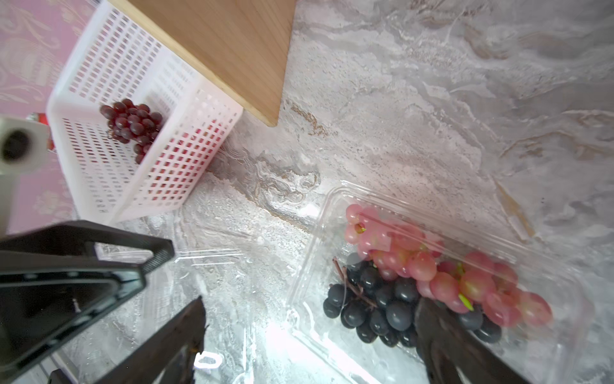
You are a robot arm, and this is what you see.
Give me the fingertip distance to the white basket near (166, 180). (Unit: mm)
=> 271 mm.
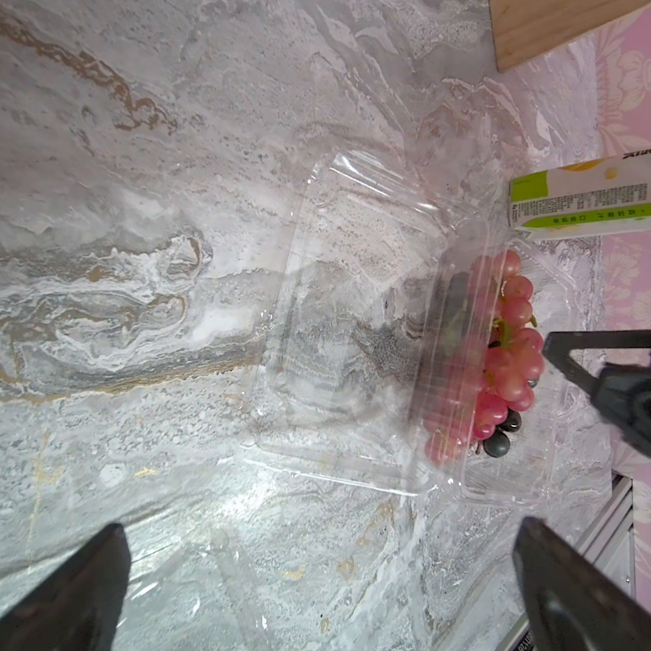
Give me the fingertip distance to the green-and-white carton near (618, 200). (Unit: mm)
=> 323 mm.
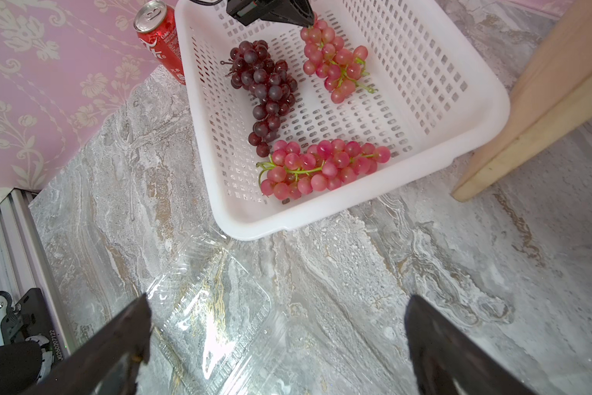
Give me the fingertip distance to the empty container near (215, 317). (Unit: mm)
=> 262 mm.
